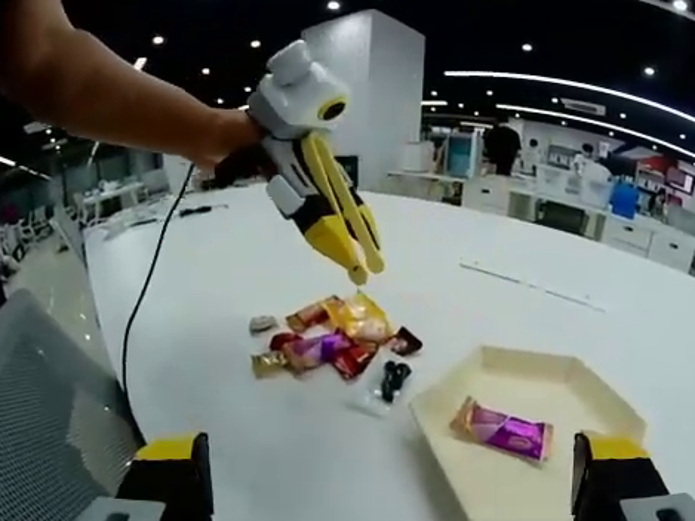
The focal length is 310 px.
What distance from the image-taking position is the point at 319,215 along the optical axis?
24.7 centimetres

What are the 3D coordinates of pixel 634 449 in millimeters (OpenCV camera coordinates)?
(84, 54, 49)

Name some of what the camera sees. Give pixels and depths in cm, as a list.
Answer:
- tray (577, 384): 23.5 cm

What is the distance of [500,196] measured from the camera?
7.296 feet

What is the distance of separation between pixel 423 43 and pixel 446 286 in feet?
12.567

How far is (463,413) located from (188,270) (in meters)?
0.573

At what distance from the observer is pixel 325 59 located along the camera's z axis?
291.5 centimetres

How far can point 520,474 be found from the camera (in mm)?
167

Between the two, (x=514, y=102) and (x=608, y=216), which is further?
(x=514, y=102)

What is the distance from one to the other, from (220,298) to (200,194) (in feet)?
4.787

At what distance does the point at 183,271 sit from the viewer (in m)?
0.586

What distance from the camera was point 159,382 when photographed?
282mm

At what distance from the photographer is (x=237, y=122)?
0.249 meters

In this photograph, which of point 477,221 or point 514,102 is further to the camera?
point 514,102

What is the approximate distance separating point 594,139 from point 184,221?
23.398 feet

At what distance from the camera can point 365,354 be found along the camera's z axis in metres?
0.312

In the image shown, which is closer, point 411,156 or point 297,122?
point 297,122

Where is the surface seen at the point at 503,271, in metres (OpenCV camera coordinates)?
(0.298, 0.016, 0.552)
